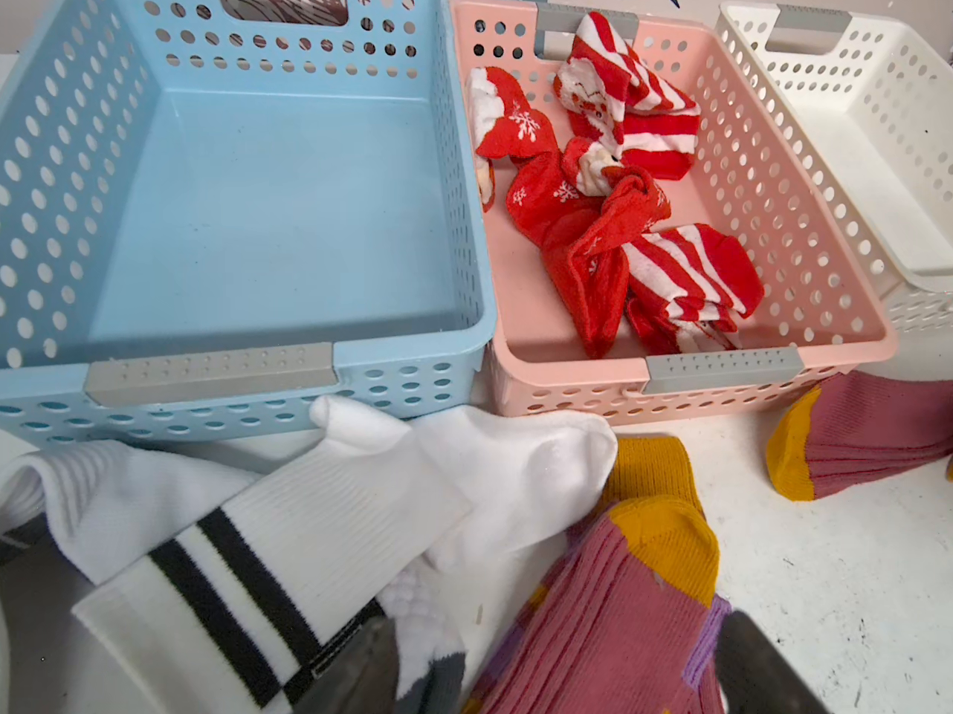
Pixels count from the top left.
In the camera on the hand, the pink basket @ (x=750, y=189) is how much up or down from the gripper center line? Answer: Up 2.3 cm.
In the approach direction, what's the distance between the fingertips and the pink basket @ (x=750, y=189)? Answer: 30.7 cm.
Need the left-right offset of the pink basket @ (x=750, y=189) wrt the fingertips. Answer: Right 14.3 cm.
